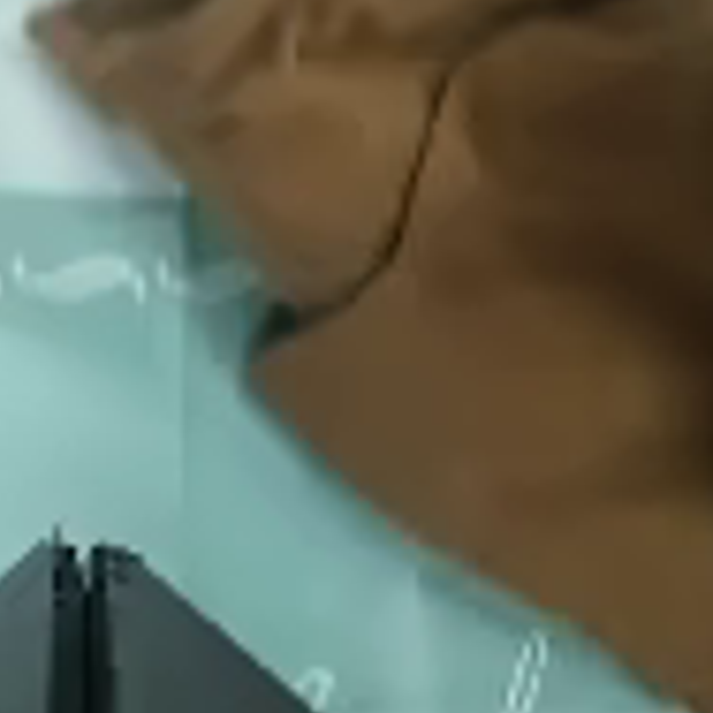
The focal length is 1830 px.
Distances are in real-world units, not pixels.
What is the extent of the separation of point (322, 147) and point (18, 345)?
0.268 ft

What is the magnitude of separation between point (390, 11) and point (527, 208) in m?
0.057

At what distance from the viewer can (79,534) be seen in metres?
0.385

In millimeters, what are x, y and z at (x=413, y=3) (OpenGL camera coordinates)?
(13, 81, -422)

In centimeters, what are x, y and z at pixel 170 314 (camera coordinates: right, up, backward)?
(-4.0, 0.9, -39.8)

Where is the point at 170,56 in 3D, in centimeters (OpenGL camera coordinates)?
(-3.9, 6.3, -38.2)

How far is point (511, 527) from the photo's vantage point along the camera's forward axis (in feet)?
1.425

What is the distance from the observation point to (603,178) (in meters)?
0.443

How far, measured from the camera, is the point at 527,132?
1.430ft

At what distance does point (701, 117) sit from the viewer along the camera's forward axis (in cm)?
44.7

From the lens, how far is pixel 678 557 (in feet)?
1.493

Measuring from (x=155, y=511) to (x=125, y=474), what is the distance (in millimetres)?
11

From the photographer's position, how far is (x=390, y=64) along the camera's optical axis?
1.380 feet

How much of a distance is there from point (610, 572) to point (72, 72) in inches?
6.98

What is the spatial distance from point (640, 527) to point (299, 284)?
107 millimetres

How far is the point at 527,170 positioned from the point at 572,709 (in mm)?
135

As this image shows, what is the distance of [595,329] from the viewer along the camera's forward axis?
443 millimetres

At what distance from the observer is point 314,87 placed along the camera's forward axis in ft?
1.327
